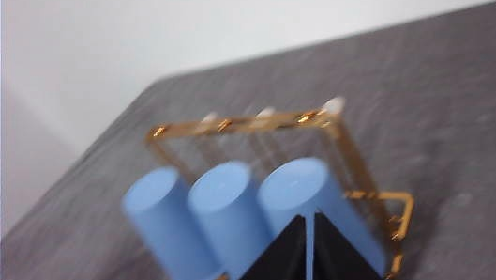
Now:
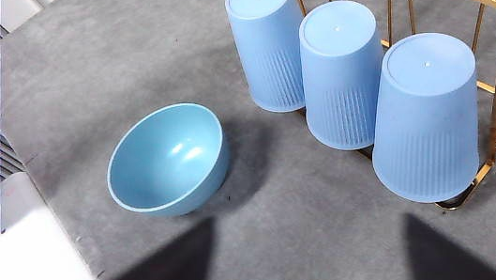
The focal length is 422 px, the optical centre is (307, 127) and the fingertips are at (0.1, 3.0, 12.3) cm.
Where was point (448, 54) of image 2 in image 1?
[307, 169]
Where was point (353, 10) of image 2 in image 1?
[228, 168]
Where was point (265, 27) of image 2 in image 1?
[164, 209]
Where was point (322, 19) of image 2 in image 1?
[206, 184]
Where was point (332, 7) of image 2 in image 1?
[212, 173]
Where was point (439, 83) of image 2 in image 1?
[306, 191]
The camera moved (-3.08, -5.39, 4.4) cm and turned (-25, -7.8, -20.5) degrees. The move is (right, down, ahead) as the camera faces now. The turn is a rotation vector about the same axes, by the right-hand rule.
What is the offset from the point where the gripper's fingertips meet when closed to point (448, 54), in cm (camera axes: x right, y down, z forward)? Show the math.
Same point in image 1: (307, 169)
Lens distortion: small
Without the rotation = (307, 169) rotated by (25, 7.8, 20.5) degrees = (385, -9)
Shift in x = 385 - 448 = -63 px
Pixels from centre = 385 - 307 = 78 px
Depth = (focal length * move right - pixels from centre * move ahead) / shift = (422 * (-3.08) - 78 * 4.4) / (-63) = (-1299.76 - 343.2) / (-63) = -1642.96 / (-63) = 26.1 cm
Right of the camera = (x - centre x) * depth / focal length = (448 - 307) * 26.1 / 422 = 8.7 cm
Down from the camera = (y - centre y) * depth / focal length = (54 - 127) * 26.1 / 422 = -4.5 cm
From the fingertips = (right, down, depth) - fingertips = (8.7, -4.5, 26.1) - (0.1, 3.0, 12.3) = (8.6, -7.5, 13.8) cm
If I closed now, would that point be between the fingertips? no
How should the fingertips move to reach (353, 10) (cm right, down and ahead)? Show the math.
Same point in image 1: (228, 168)
Lens distortion: small
Without the rotation = (228, 168) rotated by (25, 7.8, 20.5) degrees = (307, -40)
Shift in y = -40 - 10 = -50 px
Pixels from centre = -40 - 127 = -167 px
Depth = (focal length * move down - pixels from centre * move ahead) / shift = (422 * (-5.39) - (-167) * 4.4) / (-50) = (-2274.58 - (-734.8)) / (-50) = -1539.78 / (-50) = 30.8 cm
Right of the camera = (x - centre x) * depth / focal length = (353 - 307) * 30.8 / 422 = 3.4 cm
Down from the camera = (y - centre y) * depth / focal length = (10 - 127) * 30.8 / 422 = -8.5 cm
From the fingertips = (right, down, depth) - fingertips = (3.4, -8.5, 30.8) - (0.1, 3.0, 12.3) = (3.3, -11.5, 18.5) cm
If I closed now, would that point be between the fingertips? no
